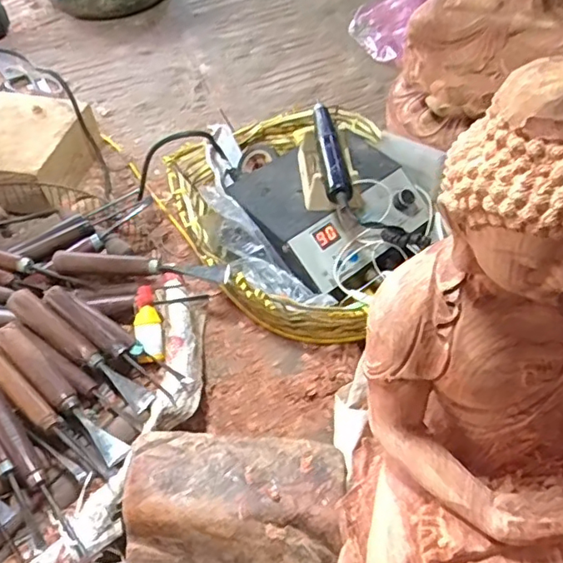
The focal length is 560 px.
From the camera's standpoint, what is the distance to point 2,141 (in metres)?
0.702

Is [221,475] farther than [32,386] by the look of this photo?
No

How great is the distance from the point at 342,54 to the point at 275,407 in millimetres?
594

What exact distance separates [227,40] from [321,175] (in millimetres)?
493

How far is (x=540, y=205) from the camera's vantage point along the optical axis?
19.1 cm

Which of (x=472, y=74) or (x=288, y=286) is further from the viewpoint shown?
(x=472, y=74)

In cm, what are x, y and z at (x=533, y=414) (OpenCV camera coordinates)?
(12.8, 6.8, 28.6)

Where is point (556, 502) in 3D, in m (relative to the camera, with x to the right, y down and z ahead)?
(0.143, 0.115, 0.293)

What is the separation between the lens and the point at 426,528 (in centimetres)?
30.6

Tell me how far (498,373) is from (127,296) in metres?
0.390

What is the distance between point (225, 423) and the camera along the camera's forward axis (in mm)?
549

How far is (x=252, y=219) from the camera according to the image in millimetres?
587

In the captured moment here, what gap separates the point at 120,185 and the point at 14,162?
0.417 feet

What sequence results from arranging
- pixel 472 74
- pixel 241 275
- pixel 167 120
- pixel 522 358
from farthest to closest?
pixel 167 120, pixel 472 74, pixel 241 275, pixel 522 358

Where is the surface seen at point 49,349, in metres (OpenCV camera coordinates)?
(-0.216, 0.063, 0.524)

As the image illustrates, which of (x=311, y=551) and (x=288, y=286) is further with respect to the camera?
(x=288, y=286)

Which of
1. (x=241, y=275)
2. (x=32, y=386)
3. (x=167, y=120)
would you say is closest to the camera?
(x=32, y=386)

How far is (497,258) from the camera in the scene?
0.222 m

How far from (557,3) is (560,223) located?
530 mm

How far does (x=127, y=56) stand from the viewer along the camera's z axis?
3.115 ft

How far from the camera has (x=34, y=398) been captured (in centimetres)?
48.1

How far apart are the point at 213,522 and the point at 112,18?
2.999ft

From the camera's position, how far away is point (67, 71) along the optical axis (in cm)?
93.6
